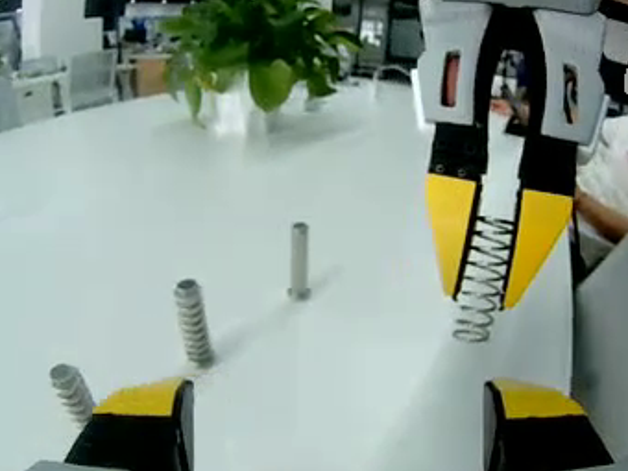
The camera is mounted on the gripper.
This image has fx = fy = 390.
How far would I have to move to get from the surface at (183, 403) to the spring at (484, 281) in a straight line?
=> 11.6 cm.
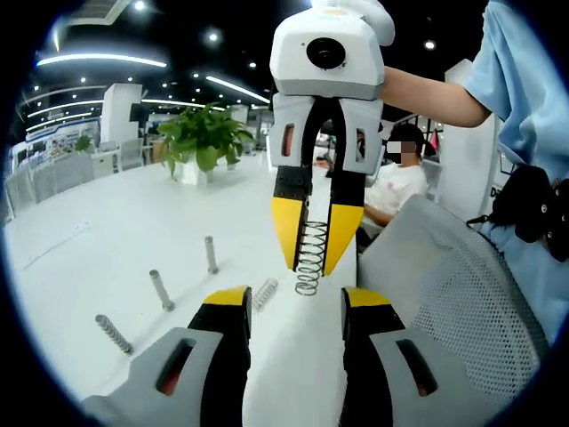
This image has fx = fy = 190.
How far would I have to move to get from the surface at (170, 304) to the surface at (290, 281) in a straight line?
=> 16.8 cm.
